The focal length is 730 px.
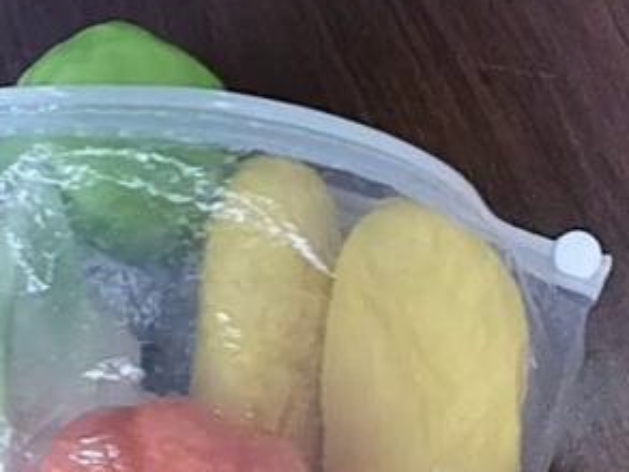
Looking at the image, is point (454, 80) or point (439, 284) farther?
point (454, 80)

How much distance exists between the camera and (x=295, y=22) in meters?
0.276

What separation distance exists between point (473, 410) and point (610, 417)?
0.075m

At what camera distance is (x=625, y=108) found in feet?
0.821

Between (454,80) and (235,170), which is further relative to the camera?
(454,80)

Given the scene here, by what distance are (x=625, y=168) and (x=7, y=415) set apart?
0.702 feet

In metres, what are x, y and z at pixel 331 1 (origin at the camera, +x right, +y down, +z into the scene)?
(0.008, -0.091, 0.275)

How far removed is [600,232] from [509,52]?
75 millimetres

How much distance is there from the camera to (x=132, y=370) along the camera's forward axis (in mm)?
177

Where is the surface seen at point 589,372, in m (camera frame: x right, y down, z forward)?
(0.094, 0.048, 0.236)

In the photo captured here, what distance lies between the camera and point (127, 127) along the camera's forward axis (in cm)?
17.6

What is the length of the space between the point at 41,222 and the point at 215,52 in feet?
0.403

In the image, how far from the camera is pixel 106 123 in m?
0.176

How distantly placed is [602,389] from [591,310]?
0.028 meters

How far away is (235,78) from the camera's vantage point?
275 mm

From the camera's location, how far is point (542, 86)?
0.842ft

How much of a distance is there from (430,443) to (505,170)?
0.110 meters

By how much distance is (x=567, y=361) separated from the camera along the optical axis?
234mm

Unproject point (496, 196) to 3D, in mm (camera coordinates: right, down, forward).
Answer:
(64, -13, 252)

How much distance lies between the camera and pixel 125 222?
0.184 meters
